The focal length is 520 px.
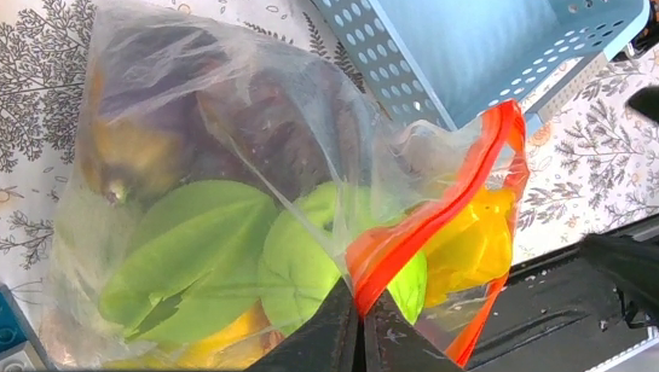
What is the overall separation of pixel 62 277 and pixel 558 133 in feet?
1.36

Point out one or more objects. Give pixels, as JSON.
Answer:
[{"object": "zip-top bag", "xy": [218, 105]}]

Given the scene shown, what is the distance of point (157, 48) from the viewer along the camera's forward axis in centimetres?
33.0

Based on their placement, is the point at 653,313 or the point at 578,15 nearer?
the point at 653,313

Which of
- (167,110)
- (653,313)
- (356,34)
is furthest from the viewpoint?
(356,34)

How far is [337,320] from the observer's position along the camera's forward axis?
104mm

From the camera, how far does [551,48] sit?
0.43m

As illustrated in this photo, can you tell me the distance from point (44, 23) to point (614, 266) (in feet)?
1.08

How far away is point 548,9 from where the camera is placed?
457 millimetres

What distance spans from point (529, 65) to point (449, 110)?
8.1 cm

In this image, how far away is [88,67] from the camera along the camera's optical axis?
32.4 centimetres

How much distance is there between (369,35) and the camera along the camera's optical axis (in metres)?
0.34

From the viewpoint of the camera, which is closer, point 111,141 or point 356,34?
point 111,141

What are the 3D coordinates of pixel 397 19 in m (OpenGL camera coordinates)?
(0.053, 0.127, -0.404)

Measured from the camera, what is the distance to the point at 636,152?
0.51 meters

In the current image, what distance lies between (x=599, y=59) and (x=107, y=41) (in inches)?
13.10

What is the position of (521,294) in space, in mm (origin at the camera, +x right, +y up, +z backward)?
(178, -100, -462)

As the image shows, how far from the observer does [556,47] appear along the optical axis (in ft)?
1.42
